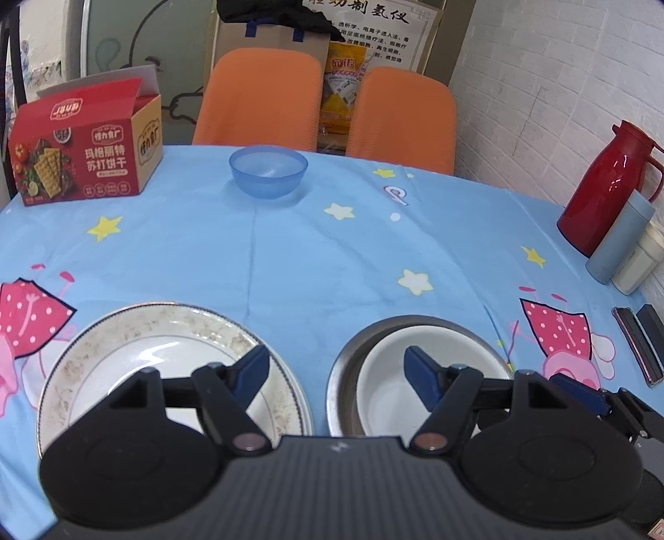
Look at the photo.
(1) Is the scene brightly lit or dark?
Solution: Brightly lit
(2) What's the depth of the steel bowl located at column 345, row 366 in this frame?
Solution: 185 millimeters.
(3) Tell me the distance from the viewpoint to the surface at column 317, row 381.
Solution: 220 millimeters.
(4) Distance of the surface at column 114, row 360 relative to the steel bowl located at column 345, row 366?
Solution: 163 millimeters.
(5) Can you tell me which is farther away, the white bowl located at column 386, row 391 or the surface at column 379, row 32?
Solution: The surface at column 379, row 32.
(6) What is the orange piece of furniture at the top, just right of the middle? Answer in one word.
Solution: Chair
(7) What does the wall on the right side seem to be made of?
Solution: White-painted brick
